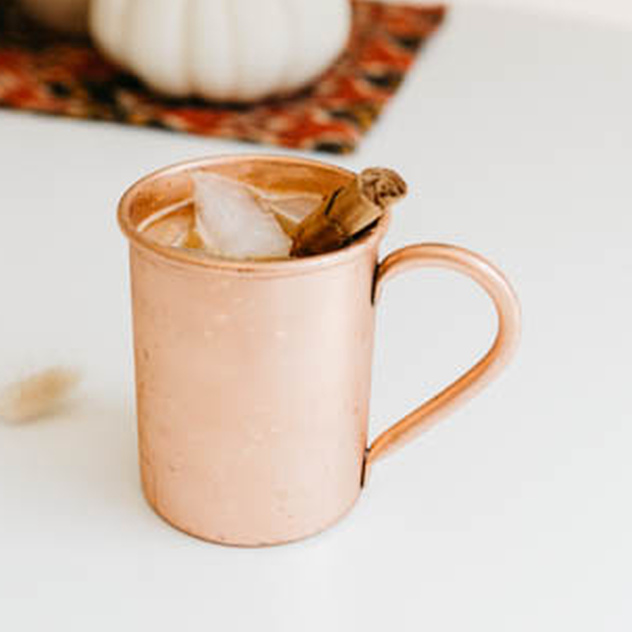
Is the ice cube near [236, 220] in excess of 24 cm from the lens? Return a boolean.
True

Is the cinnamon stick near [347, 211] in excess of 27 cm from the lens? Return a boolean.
True

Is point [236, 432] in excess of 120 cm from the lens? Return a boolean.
False

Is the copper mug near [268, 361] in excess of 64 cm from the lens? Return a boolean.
False

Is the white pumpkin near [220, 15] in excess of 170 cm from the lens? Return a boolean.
False

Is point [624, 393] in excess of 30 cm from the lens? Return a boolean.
True

